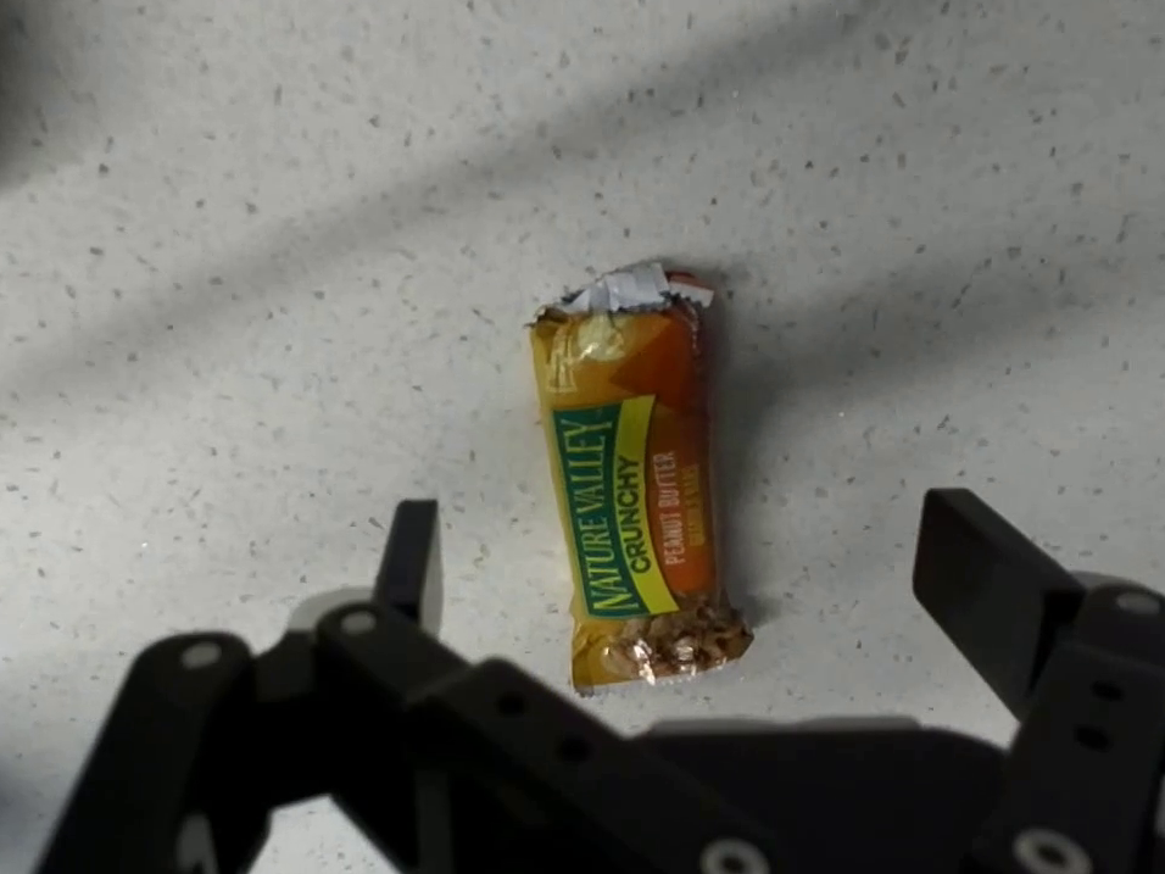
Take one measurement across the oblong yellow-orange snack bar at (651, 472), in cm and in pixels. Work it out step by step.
Actual size ≈ 3.9 cm
Edges: (554, 484), (709, 465)
Apparent size = √((709 − 554)² + (484 − 465)²) = 156 px
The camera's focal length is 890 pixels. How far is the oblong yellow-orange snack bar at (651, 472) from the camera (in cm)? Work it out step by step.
Distance from the camera = focal length × actual size / apparent size = 890 × 3.9 / 156 = 22.2 cm
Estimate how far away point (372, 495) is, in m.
0.251
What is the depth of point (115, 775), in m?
0.086
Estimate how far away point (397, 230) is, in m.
0.214
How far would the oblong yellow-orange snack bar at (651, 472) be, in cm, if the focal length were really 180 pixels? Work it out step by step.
Distance from the camera = focal length × actual size / apparent size = 180 × 3.9 / 156 = 4.5 cm
